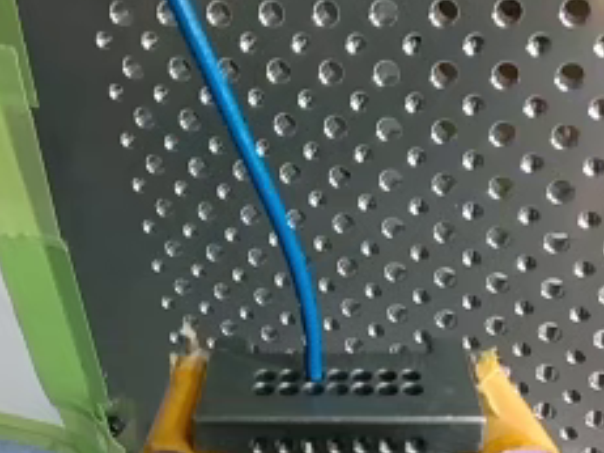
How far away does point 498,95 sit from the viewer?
0.860 ft

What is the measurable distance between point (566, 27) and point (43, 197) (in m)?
0.233

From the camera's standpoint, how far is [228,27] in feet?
0.936

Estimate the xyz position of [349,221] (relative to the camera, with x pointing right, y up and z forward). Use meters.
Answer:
(0.019, 0.002, 0.311)

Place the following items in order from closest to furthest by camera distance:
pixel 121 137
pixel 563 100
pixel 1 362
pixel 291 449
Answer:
pixel 291 449 → pixel 563 100 → pixel 121 137 → pixel 1 362

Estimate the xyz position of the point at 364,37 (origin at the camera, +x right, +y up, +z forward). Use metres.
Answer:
(0.021, 0.063, 0.269)

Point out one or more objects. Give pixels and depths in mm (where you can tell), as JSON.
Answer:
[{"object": "dark grey connector", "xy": [338, 422], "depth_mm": 108}, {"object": "blue cable", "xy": [252, 161]}]

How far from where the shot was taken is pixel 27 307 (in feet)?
1.314

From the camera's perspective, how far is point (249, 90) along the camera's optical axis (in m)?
0.295

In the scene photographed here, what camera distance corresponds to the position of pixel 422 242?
300mm

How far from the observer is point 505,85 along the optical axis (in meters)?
0.262

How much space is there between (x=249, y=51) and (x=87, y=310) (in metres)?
0.167

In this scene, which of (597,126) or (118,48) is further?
(118,48)

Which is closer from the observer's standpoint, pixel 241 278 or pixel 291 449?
pixel 291 449

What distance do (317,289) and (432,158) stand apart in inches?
3.15

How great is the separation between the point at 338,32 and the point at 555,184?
0.091 m

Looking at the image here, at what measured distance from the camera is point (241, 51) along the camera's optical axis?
11.34 inches

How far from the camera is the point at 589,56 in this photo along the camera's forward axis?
0.246 m
